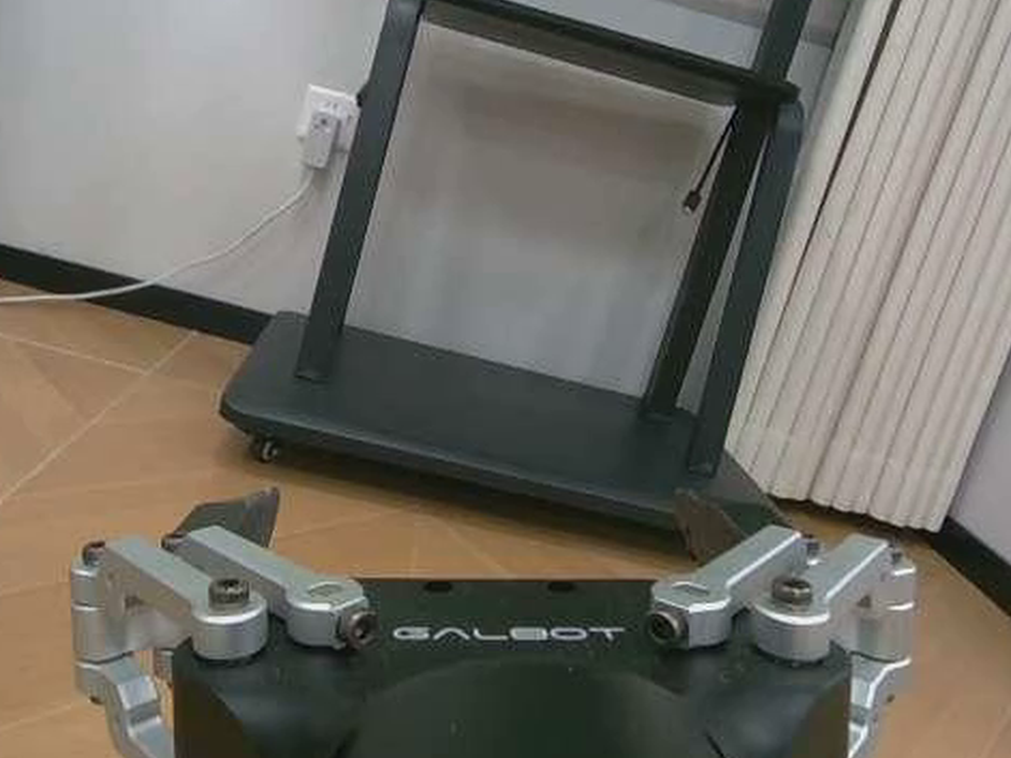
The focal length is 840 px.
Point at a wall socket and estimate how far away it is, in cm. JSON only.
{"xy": [327, 123], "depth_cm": 128.9}
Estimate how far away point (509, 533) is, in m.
0.991
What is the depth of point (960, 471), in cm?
125.8
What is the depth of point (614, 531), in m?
1.058
